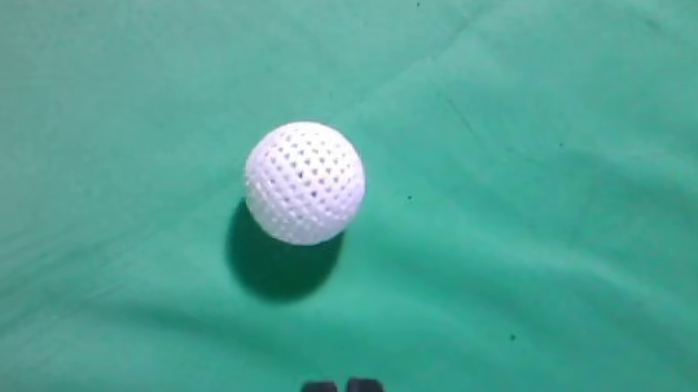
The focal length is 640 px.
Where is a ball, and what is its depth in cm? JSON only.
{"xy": [304, 184], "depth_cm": 19.7}
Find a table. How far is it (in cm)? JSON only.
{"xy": [593, 232], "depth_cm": 24.2}
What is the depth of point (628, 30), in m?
0.248
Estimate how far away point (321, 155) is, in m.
0.199
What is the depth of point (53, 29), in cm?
23.5
